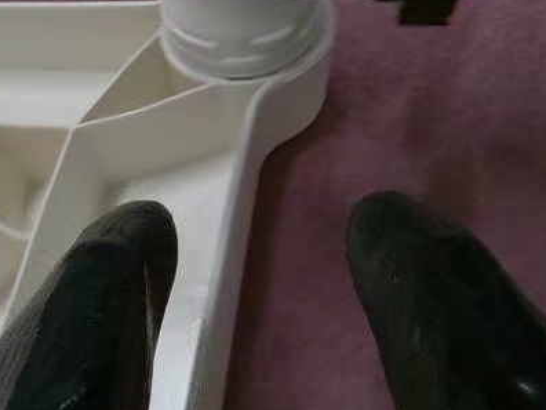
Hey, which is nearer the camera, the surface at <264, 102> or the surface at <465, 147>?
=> the surface at <264, 102>
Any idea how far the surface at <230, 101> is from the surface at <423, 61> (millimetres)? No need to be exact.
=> roughly 88 mm
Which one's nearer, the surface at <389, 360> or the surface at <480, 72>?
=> the surface at <389, 360>
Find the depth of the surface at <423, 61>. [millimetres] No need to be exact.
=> roughly 211 mm
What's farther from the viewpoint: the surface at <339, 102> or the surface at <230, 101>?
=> the surface at <339, 102>
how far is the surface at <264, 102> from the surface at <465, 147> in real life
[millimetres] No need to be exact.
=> roughly 75 mm
